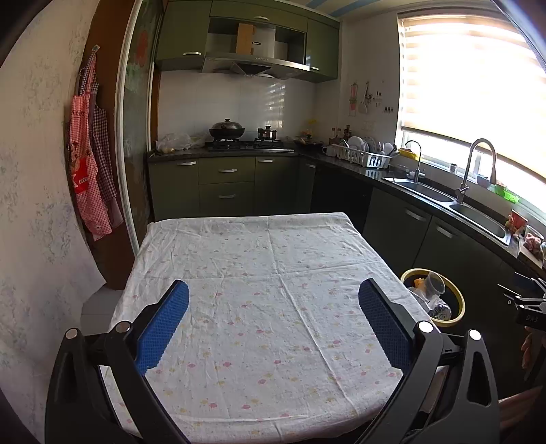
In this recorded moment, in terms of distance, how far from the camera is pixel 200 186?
1.578 metres

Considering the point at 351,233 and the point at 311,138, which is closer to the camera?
the point at 351,233

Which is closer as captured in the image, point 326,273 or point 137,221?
point 326,273

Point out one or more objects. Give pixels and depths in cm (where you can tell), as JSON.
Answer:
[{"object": "bin", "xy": [457, 307]}, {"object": "clear cup", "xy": [435, 283]}, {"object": "flowered tablecloth", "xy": [266, 279], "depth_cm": 40.8}]

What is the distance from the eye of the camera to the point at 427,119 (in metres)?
1.079

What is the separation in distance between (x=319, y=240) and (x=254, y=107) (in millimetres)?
1843

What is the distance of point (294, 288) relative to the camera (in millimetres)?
392

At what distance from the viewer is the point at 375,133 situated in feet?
4.985

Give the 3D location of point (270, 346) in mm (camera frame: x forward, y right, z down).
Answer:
(273, 0, 177)

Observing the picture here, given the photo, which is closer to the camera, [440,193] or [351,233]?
[351,233]

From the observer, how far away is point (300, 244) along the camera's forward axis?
53.9 centimetres

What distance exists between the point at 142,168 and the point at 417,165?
1979 millimetres

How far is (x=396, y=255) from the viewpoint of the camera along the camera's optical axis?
0.946 m

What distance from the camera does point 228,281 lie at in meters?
0.394

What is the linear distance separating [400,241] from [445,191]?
59.5 cm

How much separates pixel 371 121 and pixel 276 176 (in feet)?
3.253

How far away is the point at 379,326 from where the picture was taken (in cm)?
8.3

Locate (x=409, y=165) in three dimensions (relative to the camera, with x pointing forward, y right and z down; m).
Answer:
(1.270, 1.032, -0.452)
